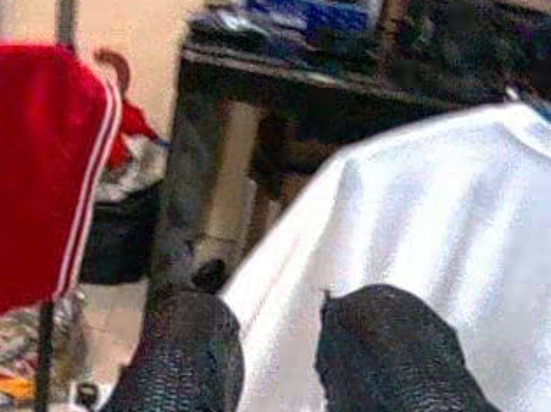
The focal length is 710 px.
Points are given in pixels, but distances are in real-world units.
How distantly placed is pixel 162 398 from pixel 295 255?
0.434m

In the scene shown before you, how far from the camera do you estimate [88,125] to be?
14.53 inches

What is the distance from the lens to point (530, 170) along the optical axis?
51.1cm

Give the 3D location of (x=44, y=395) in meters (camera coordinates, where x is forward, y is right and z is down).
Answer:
(0.978, -0.335, 0.274)

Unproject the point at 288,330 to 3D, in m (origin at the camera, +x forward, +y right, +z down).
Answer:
(0.507, 0.009, 0.090)

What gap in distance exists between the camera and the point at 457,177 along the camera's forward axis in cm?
50.1

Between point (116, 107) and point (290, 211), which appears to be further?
point (290, 211)

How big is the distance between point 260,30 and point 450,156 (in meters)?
0.892

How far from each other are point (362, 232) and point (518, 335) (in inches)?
6.43

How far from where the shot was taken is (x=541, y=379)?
1.866 feet

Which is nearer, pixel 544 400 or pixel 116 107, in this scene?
pixel 116 107

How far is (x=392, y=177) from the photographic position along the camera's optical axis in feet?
1.613

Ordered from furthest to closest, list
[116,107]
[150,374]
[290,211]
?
[290,211], [116,107], [150,374]

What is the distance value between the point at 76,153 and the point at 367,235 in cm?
22.2

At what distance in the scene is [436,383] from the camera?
0.073 metres

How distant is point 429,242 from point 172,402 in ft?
1.508

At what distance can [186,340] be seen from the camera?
3.16 inches

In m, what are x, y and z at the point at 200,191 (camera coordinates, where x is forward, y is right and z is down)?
(1.305, -0.141, -0.026)

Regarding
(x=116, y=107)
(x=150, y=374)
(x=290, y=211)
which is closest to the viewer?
(x=150, y=374)

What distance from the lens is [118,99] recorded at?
15.18 inches

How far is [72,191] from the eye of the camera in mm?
373
